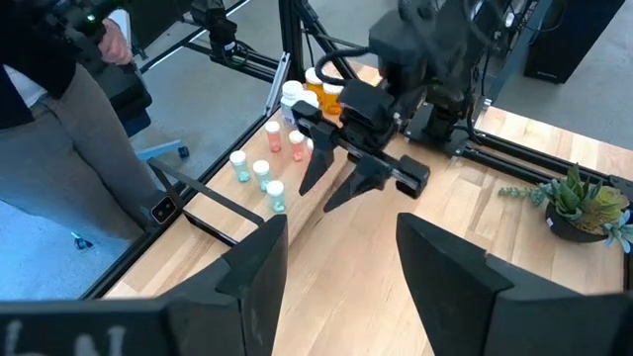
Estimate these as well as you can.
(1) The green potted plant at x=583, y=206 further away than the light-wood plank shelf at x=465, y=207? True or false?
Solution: false
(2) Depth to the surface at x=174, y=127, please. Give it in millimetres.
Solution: ~1957 millimetres
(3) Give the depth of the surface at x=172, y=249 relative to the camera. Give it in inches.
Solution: ~22.1 inches
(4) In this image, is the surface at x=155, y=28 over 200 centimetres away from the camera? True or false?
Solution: true
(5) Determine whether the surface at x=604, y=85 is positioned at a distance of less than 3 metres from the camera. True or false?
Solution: true
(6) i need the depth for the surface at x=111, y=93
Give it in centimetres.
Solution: ~113.2 centimetres
